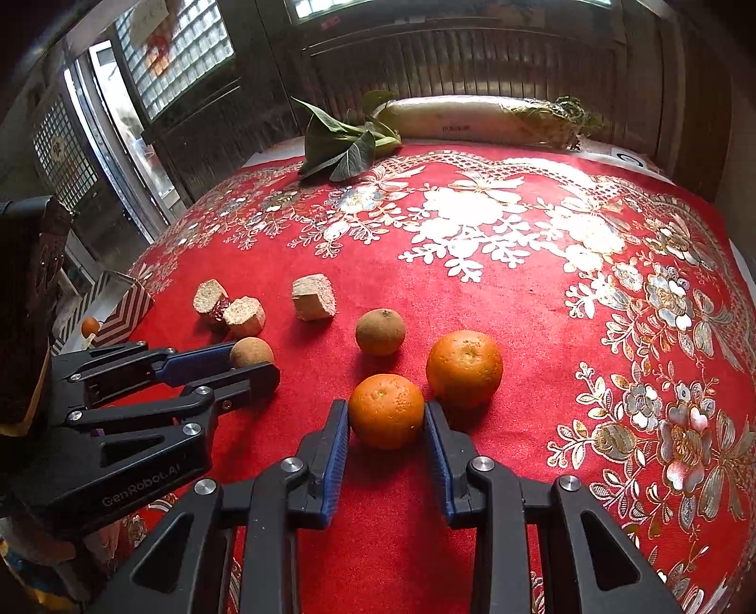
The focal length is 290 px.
what depth is the orange seen at <387, 405> at Answer: ~0.110 m
Measured side to side, is the orange seen at <387, 405> larger than 0.02 m? Write 1 for yes and 0 for no. Answer: 1
